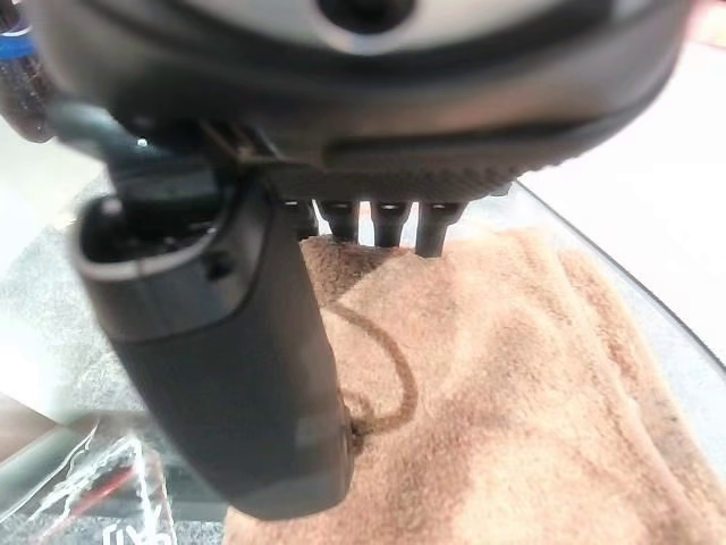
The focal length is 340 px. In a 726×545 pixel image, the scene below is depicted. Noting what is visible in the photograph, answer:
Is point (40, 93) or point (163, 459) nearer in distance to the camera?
point (163, 459)

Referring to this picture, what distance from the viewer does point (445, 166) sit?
0.061 m

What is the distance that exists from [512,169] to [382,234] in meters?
0.111

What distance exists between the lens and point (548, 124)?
53 millimetres

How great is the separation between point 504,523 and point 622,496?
5.2 centimetres

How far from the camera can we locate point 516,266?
199 millimetres

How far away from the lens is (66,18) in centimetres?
3.8

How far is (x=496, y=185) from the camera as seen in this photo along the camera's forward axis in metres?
0.077

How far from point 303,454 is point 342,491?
0.023 meters

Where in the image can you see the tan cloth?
[533,386]

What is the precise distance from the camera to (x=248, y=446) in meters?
0.058

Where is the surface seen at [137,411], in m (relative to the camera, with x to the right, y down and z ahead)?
(-0.116, 0.067, 0.178)

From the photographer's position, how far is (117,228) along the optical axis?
0.045 m

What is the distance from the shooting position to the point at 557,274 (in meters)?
0.198

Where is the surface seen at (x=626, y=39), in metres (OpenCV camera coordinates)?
(0.033, -0.031, 0.043)

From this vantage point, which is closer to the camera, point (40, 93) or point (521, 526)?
point (521, 526)

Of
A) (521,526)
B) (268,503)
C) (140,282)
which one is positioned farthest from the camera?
(521,526)

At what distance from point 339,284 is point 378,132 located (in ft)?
0.383
